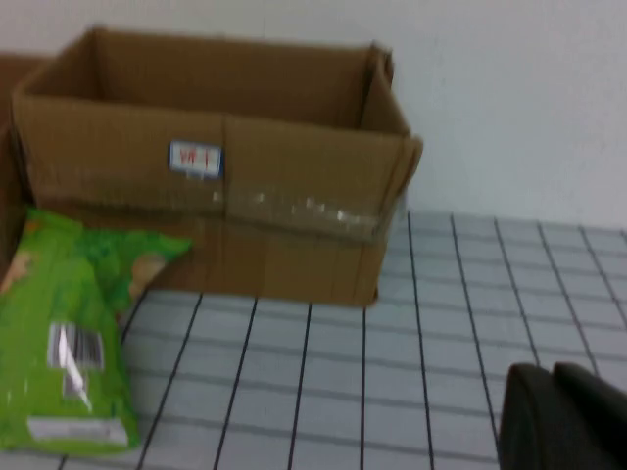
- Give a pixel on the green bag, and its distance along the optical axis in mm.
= (70,333), 374 mm
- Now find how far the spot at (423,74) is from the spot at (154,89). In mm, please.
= 257
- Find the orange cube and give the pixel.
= orange cube not visible
